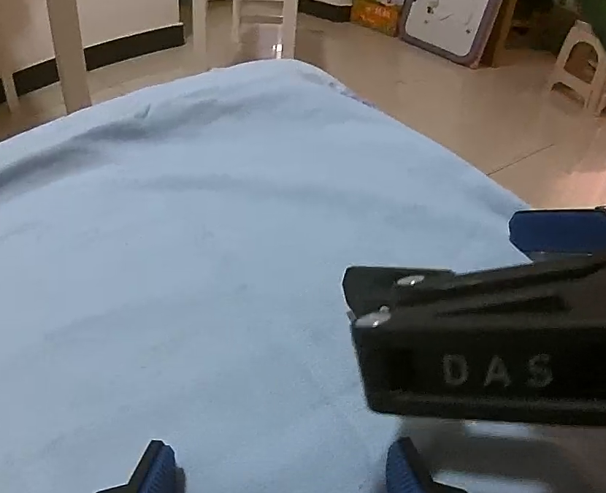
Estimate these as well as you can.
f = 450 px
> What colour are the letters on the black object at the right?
The letters are grey.
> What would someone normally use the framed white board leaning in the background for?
It looks like a whiteboard, which is normally used for writing or drawing on.
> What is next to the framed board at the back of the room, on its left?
An orange box
> What's the camera's distance to the light blue cloth at (104, 320)? Round it. Answer in a sentence.
It's 14 centimetres away.
